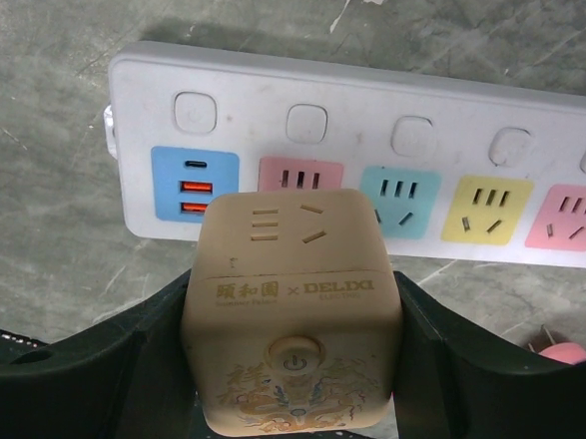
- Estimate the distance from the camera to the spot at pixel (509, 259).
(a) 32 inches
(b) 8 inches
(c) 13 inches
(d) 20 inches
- (b) 8 inches
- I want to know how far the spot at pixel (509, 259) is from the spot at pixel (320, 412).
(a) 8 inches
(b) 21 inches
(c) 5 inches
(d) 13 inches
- (c) 5 inches
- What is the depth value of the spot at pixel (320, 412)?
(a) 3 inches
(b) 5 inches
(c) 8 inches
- (b) 5 inches
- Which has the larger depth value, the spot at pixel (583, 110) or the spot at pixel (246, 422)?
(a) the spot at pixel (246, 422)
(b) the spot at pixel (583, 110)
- (b) the spot at pixel (583, 110)
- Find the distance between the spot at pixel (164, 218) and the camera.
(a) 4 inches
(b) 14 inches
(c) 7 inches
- (c) 7 inches
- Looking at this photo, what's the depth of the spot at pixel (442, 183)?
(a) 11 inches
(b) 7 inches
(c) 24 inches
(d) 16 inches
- (b) 7 inches
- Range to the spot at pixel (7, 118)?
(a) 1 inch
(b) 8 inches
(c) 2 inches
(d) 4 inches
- (b) 8 inches
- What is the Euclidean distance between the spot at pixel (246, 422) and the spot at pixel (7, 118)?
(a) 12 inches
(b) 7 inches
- (b) 7 inches
